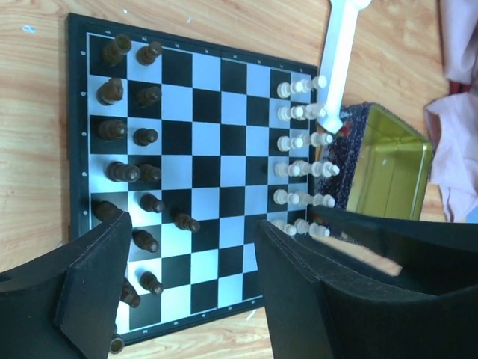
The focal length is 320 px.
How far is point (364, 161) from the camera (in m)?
0.47
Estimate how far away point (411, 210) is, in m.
0.47
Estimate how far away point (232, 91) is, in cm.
32.4
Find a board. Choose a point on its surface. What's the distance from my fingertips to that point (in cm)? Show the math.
Where the fingertips would meet: pixel (191, 223), depth ≈ 14.9 cm
Board: pixel (214, 152), depth ≈ 31.9 cm
Ahead = object depth - fingertip depth = 31.9 - 14.9 = 17.0 cm
Right of the fingertips ≈ 2.2 cm
Down from the fingertips ≈ -4.8 cm
Distance = √(ahead² + right² + down²) = √(17.0² + 2.2² + (-4.8)²) = 17.8 cm
